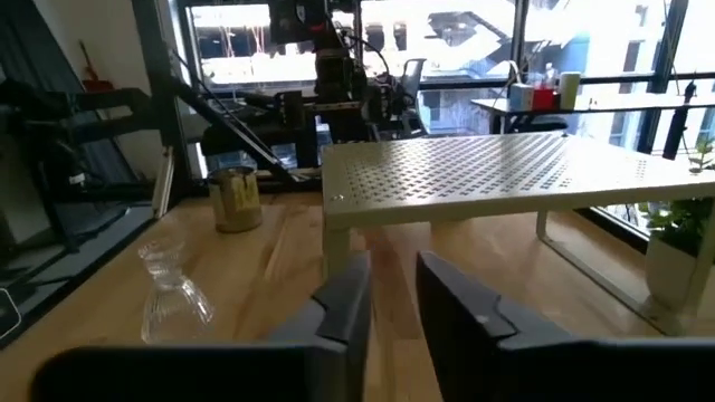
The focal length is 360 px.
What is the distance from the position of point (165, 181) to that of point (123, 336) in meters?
0.393

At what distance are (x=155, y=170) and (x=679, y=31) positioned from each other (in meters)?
4.715

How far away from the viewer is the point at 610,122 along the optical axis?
3.647m

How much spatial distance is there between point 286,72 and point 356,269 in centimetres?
365.7

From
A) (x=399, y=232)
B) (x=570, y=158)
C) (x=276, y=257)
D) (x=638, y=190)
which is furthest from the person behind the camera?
(x=399, y=232)

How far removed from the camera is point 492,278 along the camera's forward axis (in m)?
0.437

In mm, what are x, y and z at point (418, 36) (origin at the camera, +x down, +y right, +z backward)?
(-1549, 503, -3398)

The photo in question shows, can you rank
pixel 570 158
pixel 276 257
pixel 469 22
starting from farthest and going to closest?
1. pixel 469 22
2. pixel 276 257
3. pixel 570 158

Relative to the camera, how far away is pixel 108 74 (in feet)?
8.283

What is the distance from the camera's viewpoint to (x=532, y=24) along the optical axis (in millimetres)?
3390

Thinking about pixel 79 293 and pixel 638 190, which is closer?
pixel 638 190

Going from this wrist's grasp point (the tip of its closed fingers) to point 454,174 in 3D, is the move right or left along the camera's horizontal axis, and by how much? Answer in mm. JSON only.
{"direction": "right", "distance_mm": 69}

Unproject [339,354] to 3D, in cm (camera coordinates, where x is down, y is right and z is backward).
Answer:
(2.2, -0.4, -5.1)

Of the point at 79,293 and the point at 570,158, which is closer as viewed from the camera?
the point at 570,158

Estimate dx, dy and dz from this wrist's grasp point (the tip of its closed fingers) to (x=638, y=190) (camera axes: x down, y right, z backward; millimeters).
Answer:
(-26, 196, -162)

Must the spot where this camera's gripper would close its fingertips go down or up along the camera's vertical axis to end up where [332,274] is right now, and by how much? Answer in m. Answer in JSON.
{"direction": "down", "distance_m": 0.035}

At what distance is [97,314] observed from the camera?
393 millimetres

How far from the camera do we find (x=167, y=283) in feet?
1.148

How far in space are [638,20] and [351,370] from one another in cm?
460.5

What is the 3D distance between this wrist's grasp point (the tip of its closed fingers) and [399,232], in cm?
45.7

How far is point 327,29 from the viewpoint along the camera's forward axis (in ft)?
1.920

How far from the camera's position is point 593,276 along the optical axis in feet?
1.420

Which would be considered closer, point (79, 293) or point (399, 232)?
point (79, 293)

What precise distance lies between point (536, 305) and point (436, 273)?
355 millimetres

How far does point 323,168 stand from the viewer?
1.173 ft

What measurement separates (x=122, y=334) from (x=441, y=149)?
0.391 m

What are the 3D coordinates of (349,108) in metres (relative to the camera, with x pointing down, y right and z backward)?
(-0.145, -0.025, -0.572)
